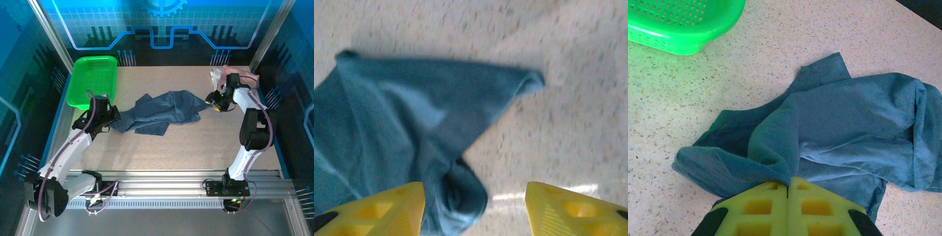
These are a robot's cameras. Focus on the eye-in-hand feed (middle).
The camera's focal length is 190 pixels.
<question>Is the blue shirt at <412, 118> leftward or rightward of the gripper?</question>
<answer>Left, as far as I can tell.</answer>
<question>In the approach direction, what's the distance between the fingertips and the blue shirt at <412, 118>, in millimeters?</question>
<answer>91 mm forward.</answer>
